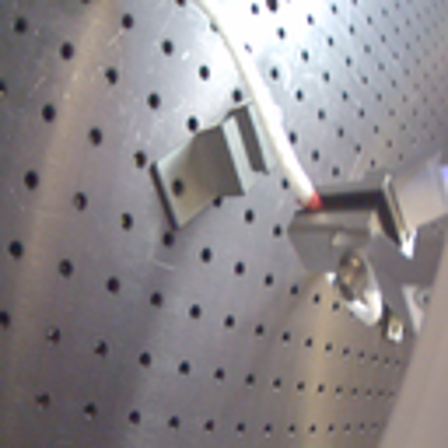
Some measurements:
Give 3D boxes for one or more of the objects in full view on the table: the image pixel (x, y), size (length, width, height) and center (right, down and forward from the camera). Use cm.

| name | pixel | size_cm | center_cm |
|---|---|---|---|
| gray metal bracket | [225, 159] | [5.4, 3.0, 2.9] | [-0.5, -2.2, 19.0] |

